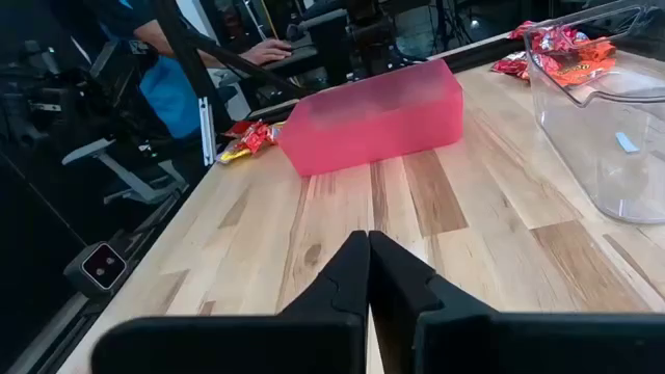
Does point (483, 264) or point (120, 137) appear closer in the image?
point (483, 264)

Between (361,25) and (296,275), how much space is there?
1.579ft

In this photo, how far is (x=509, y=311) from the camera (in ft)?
0.755

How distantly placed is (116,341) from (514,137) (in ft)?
1.479

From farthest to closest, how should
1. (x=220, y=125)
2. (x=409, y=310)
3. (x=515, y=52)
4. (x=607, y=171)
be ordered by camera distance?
(x=220, y=125)
(x=515, y=52)
(x=607, y=171)
(x=409, y=310)

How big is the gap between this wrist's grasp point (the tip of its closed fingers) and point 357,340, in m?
0.074

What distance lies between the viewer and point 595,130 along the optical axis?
0.243m

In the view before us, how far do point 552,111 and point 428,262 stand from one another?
0.209 meters

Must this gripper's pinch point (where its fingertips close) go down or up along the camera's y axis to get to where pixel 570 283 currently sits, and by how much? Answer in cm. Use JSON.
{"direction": "down", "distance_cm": 4.9}

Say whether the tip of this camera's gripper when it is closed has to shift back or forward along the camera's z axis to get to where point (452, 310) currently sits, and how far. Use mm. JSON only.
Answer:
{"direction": "back", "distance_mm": 50}

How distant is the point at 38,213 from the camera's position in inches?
73.50

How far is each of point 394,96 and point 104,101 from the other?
66.4 centimetres

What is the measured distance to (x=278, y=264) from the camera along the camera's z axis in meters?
0.351

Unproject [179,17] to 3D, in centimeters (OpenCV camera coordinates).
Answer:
(-30.4, -32.2, 63.3)

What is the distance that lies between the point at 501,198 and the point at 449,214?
52 mm

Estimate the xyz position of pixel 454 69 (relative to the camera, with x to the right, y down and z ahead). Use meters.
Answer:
(0.231, -0.236, 0.673)

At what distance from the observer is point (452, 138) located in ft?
1.437

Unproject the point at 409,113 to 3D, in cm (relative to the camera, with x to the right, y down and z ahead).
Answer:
(8.9, -9.2, 42.2)

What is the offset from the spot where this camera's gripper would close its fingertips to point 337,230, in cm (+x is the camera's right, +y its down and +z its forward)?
(-1.3, 2.9, 26.0)

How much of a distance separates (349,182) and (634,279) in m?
0.296

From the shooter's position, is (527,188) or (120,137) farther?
(120,137)

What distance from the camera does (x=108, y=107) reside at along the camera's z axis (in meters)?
0.750

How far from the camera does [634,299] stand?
21.1 cm

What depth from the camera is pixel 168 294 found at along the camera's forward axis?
0.366 m

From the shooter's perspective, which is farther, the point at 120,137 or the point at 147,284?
the point at 120,137

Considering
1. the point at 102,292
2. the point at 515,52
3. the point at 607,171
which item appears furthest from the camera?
the point at 515,52

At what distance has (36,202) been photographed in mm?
1874
